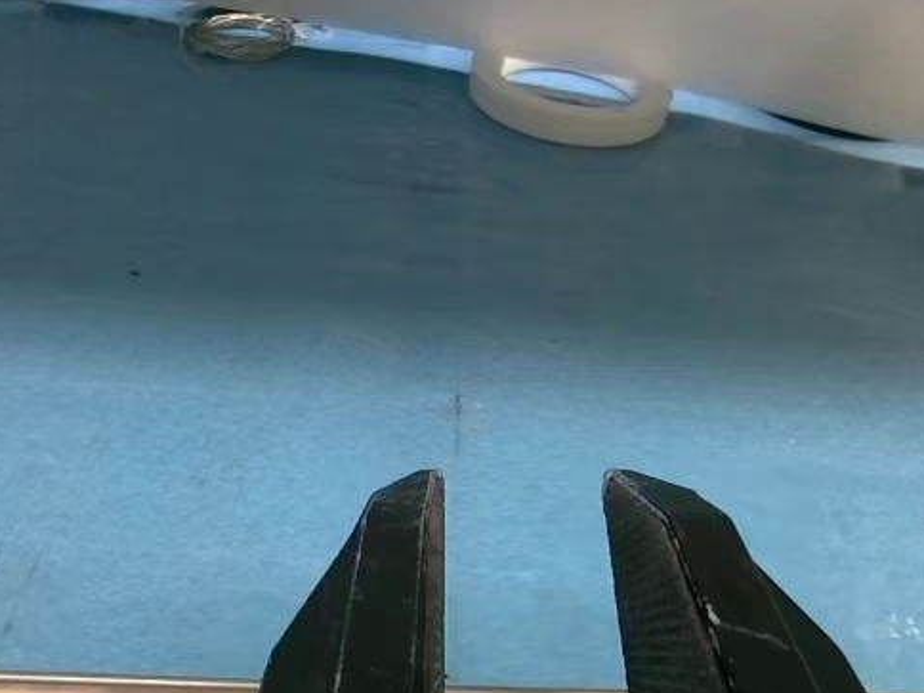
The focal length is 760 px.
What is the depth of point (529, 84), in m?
0.357
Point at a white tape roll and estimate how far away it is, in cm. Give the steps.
Location: (575, 125)
Opposite edges: (470, 87), (663, 122)
Size in pixels = √((663 - 470)² + (122 - 87)²) = 196 px
Actual size ≈ 9.2 cm
Distance = focal length × actual size / size in pixels = 760 × 9.2 / 196 = 35.7 cm
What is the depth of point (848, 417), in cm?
22.7
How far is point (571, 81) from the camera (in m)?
0.363
